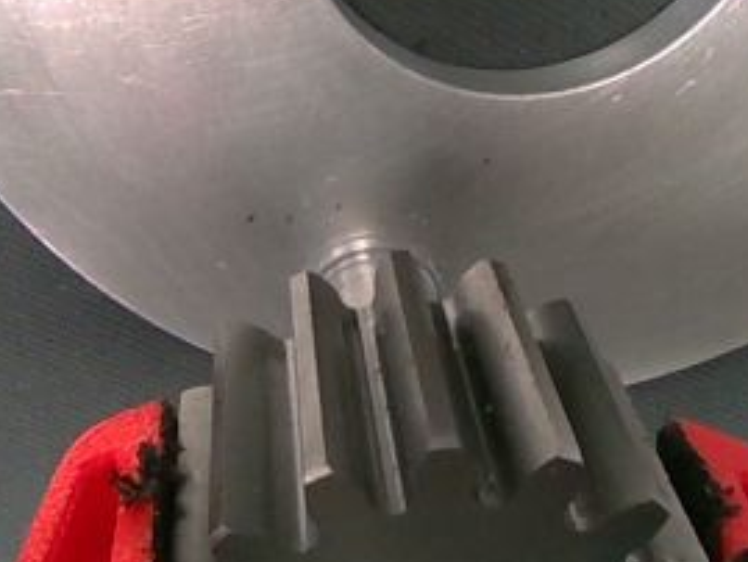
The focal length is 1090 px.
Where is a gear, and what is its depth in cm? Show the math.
Position in the image: (443, 557)
Endpoints: (176, 535), (693, 535)
Size in pixels = 693 - 176 = 517 px
Real size ≈ 3.9 cm
Distance = focal length × real size / size in pixels = 1090 × 3.9 / 517 = 8.2 cm
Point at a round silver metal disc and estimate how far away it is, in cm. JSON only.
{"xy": [115, 15], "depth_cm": 11.5}
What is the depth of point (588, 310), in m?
0.137
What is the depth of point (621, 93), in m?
0.123
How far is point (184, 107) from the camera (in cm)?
12.0
